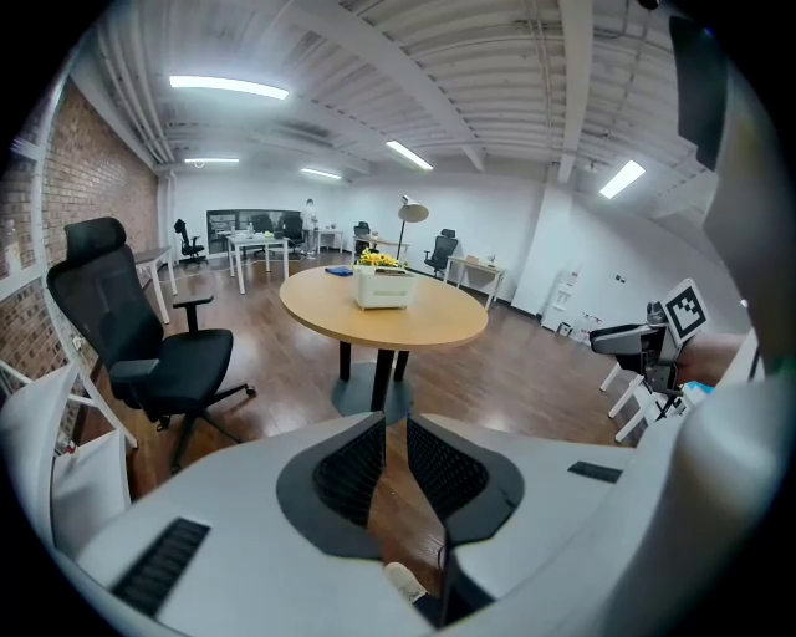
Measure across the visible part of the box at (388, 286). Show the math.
Real span ~ 19.7 cm
Edges: (356, 286), (414, 286)
Span in the image = 414 - 356 = 58 px
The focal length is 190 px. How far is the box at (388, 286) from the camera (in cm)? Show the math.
Distance = focal length * real span / span in the image = 190 * 19.7 / 58 = 64.5 cm
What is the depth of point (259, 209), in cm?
411.6
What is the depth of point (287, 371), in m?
1.233
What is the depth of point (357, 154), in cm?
387.6
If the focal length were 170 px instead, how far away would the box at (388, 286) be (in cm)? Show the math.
Distance = focal length * real span / span in the image = 170 * 19.7 / 58 = 57.7 cm
